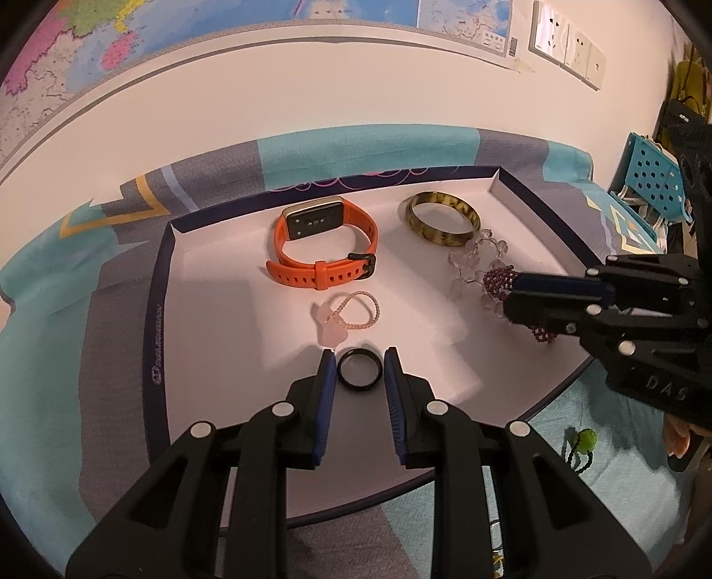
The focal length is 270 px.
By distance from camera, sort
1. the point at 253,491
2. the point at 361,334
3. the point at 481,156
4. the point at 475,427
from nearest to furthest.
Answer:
the point at 253,491 → the point at 475,427 → the point at 361,334 → the point at 481,156

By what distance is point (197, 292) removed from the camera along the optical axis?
0.154 metres

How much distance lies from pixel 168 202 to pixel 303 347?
0.642 feet

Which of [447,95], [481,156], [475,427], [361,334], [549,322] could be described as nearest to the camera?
[475,427]

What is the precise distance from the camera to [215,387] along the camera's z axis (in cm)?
11.9

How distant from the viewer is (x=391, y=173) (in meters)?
0.201

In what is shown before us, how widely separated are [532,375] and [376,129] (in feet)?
0.826

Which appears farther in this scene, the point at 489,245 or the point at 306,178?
the point at 306,178

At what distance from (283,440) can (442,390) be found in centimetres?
8.6

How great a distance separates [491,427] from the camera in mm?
72

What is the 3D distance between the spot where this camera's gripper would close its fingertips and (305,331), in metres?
0.032

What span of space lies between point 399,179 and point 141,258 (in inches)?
8.79

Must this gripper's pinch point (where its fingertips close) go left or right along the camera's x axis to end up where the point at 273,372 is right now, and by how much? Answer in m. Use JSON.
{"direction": "left", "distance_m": 0.042}

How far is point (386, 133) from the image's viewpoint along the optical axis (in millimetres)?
245

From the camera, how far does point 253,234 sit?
187mm

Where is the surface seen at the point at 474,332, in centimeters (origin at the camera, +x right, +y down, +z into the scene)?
(6.7, 2.6, 14.7)

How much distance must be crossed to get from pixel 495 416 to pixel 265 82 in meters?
0.294

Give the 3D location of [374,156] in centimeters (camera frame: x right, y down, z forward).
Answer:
(1.6, -13.0, 25.2)

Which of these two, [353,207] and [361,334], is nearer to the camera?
[361,334]

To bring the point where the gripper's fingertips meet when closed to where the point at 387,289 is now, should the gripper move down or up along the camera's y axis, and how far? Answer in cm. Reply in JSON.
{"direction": "up", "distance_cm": 3.3}

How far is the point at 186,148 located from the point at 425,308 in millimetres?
244

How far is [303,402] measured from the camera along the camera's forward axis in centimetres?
8.5

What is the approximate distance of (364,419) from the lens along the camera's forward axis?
116mm

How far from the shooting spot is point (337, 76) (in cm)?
19.7

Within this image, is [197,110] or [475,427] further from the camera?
[197,110]

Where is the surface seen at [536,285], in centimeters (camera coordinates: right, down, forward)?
(8.9, -0.1, 11.7)

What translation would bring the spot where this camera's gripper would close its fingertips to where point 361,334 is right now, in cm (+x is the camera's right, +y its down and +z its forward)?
(0.2, -1.0, 1.3)
